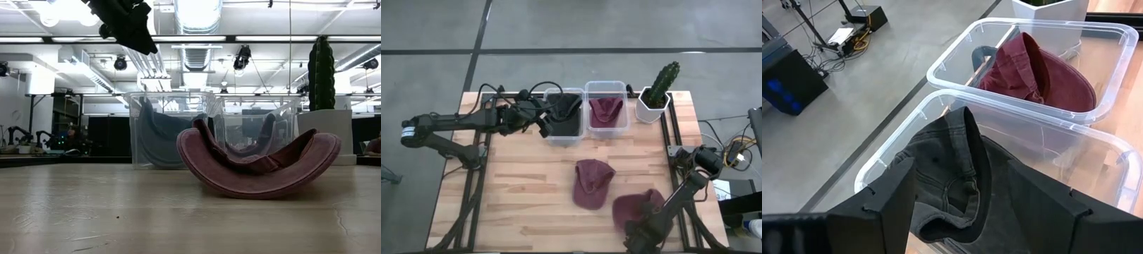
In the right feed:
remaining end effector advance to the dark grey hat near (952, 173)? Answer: 19.1 centimetres
